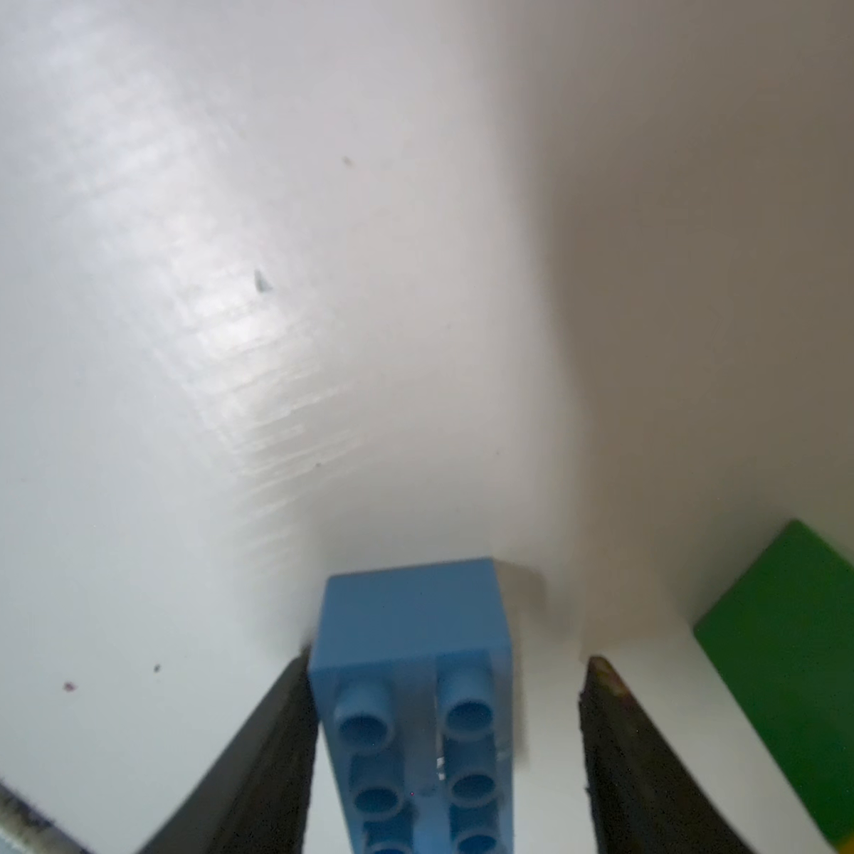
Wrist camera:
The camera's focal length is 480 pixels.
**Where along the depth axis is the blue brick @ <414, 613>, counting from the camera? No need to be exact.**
8 cm.

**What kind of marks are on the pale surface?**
Small dark specks and faint streaks

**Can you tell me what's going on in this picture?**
A gripper's two dark fingers are on either side of a blue toy brick on a pale surface, with a green object off to the right.

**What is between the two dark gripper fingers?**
A blue toy brick with round studs is between them.

